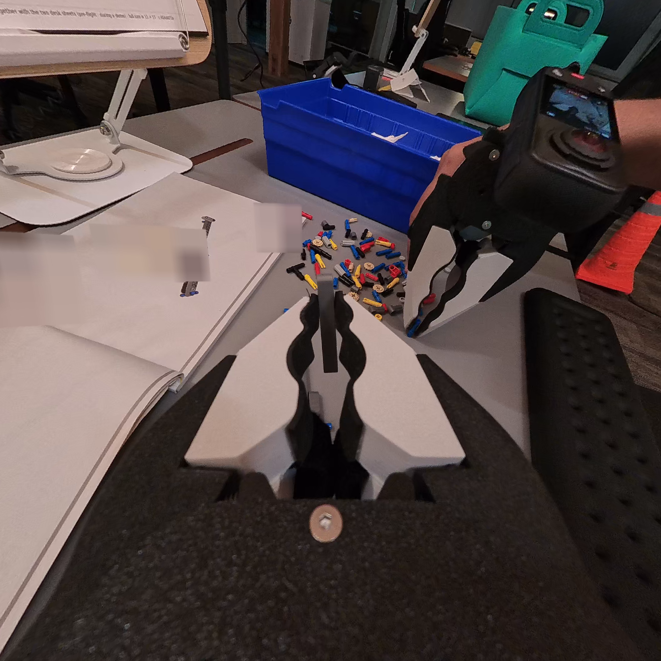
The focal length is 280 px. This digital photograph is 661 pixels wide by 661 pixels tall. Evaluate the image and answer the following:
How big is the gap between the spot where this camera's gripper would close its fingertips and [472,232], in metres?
0.142

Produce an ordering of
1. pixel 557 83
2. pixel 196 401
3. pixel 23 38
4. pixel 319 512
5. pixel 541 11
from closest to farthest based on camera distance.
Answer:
1. pixel 319 512
2. pixel 196 401
3. pixel 557 83
4. pixel 23 38
5. pixel 541 11

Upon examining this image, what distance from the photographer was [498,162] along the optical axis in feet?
0.577

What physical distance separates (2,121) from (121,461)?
2479 millimetres

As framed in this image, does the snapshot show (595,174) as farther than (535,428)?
No

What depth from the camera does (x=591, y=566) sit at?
16.5 centimetres

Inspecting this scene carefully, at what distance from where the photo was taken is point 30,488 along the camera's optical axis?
14.6 cm

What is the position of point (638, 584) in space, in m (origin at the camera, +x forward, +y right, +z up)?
(0.162, 0.180, -0.149)

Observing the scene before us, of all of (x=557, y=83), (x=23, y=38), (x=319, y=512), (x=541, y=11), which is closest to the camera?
(x=319, y=512)

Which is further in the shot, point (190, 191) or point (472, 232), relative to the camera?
point (190, 191)

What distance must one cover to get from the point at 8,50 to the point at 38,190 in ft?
0.500

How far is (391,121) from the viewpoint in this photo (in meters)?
0.479

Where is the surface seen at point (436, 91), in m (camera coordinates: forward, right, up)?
(1.230, 0.471, 1.062)

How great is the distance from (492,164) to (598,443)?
8.91 inches

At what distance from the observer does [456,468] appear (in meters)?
0.063

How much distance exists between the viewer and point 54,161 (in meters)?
0.332

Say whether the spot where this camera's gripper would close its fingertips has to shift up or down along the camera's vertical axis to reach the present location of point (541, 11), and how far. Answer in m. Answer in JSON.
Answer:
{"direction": "up", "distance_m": 0.892}

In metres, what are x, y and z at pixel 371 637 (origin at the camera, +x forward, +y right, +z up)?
(0.038, 0.006, -0.042)

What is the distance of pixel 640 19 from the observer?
367.1 centimetres

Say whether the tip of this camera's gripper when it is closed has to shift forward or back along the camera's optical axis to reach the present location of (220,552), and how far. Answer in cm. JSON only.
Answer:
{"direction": "back", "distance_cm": 10.7}

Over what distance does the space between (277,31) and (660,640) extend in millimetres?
4907

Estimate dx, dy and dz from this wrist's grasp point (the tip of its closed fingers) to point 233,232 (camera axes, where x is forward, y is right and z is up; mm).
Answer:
(171, -114, 100)

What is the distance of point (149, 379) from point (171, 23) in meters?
0.376

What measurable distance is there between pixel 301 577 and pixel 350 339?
0.242 ft

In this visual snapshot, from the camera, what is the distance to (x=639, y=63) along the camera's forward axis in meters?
0.894

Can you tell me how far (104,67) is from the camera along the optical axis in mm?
254

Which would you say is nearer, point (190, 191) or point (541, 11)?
point (190, 191)
